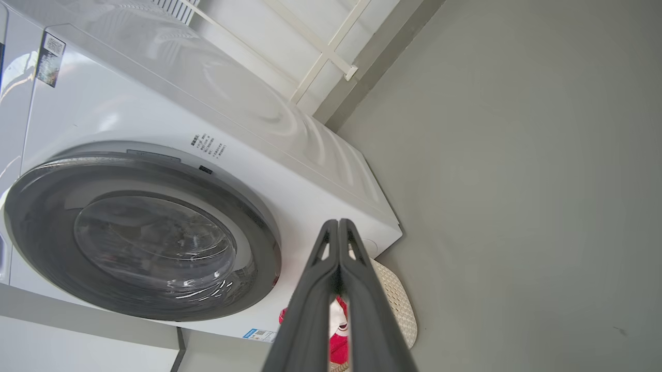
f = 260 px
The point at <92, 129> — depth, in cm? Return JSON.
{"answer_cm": 37.8}
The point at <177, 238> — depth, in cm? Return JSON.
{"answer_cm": 58.0}
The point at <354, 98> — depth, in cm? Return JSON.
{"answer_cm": 121.5}
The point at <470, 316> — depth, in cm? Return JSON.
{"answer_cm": 44.6}
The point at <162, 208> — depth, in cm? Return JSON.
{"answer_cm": 50.2}
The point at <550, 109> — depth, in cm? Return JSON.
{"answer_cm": 48.7}
